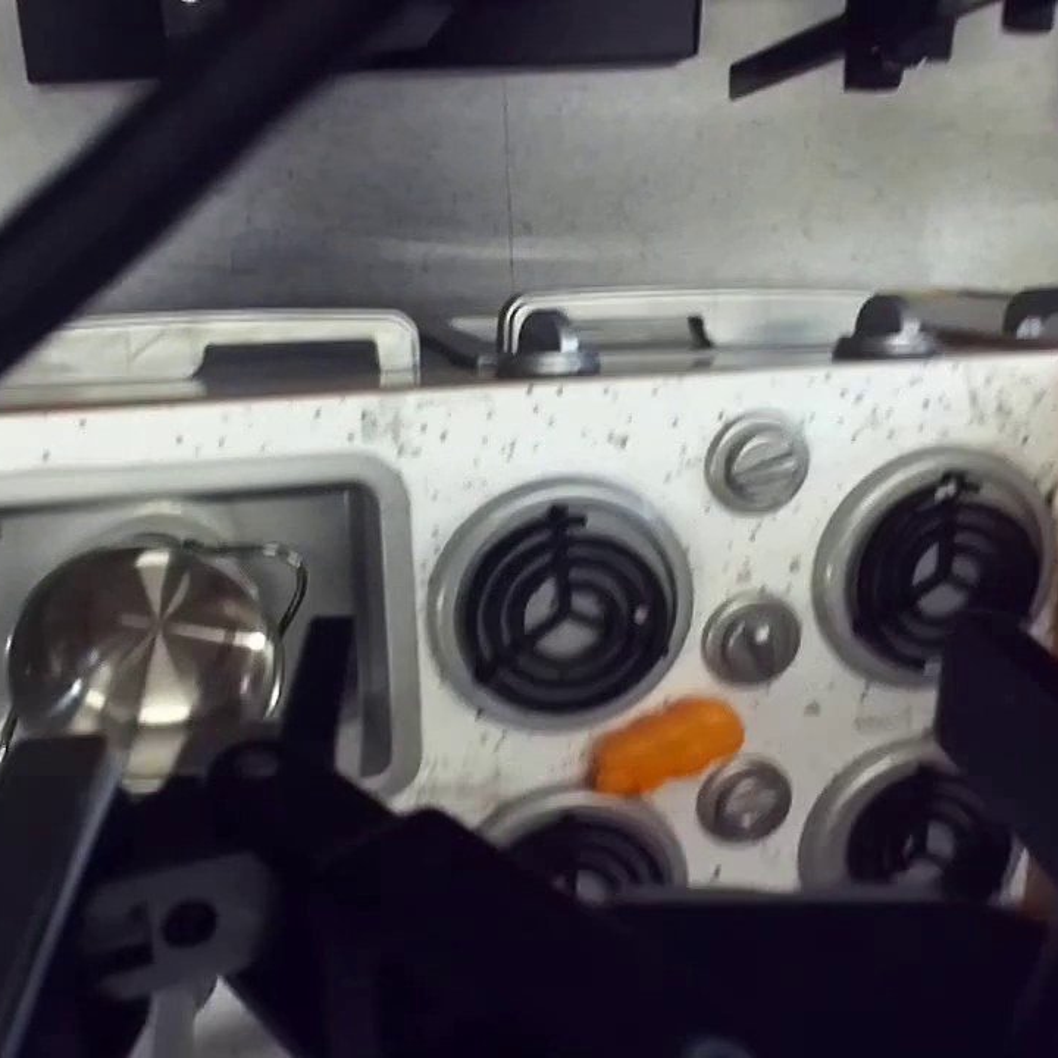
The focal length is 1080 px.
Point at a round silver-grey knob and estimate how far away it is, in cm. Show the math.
Pixel: (745, 800)
Edges: (702, 825), (788, 779)
Size in pixels = √((788 − 702)² + (825 − 779)²) = 98 px
Real size ≈ 5.2 cm
Depth = focal length × real size ÷ size in pixels = 1080 × 5.2 ÷ 98 = 57.3 cm
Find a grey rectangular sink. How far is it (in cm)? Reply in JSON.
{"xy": [397, 616], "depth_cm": 52.6}
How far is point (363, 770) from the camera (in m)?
0.555
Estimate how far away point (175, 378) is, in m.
0.600
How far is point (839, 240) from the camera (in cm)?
108.8
